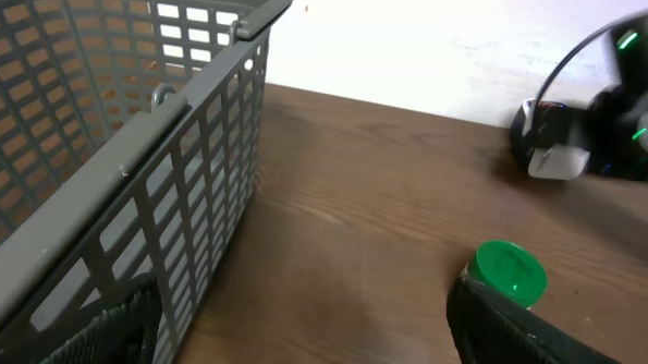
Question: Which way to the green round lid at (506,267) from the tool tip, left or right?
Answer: Right!

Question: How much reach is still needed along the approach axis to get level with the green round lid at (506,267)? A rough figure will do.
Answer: Around 20 centimeters to go.

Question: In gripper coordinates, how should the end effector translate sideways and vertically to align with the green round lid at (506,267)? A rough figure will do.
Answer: Move 20 centimeters to the right and 17 centimeters down.

